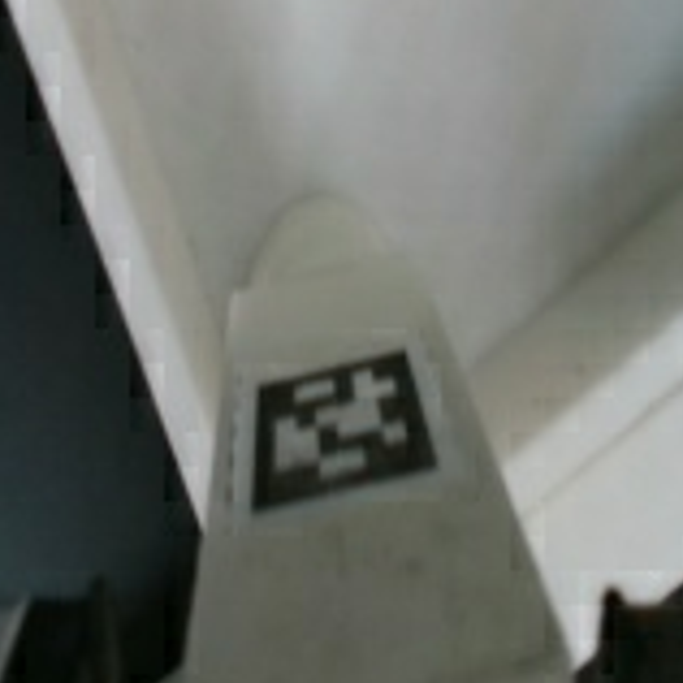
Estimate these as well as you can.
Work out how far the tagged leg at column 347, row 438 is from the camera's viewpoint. ~3.1 in
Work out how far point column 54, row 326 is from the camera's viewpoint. ~5.5 in
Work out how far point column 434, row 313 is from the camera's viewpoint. ~3.8 in
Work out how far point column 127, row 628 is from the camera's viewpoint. ~6.0 in
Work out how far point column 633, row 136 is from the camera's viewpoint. ~5.5 in
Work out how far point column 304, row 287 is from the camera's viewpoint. ~4.2 in
